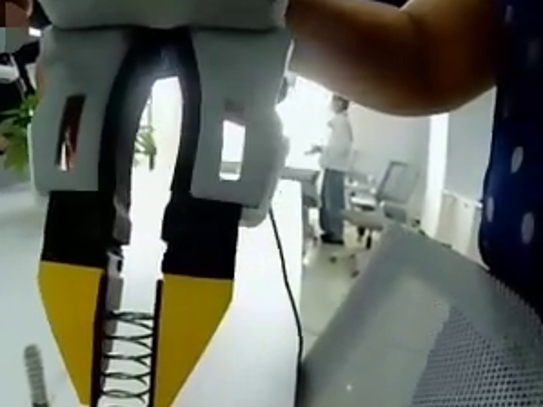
How far apart, point to point, are the hanging spring located at 124,382 and pixel 451,391 (centimetres)? Roughly is fine.
roughly 19 centimetres
In this picture, how far from the camera is the hanging spring located at 124,382 (centimetres)? Roughly is fine.
roughly 10 centimetres
Which is farther away in this picture, pixel 166,224 or pixel 434,224?
pixel 434,224
Tell me how far into the scene pixel 217,369 sits, measured from the camera. I need it in centimetres. Roughly is fine.
roughly 34 centimetres
Quick one: depth of pixel 322,295 (centimetres)? Roughly is fine.
roughly 281 centimetres
Less than 8 centimetres from the camera: is that where pixel 451,391 is?
no
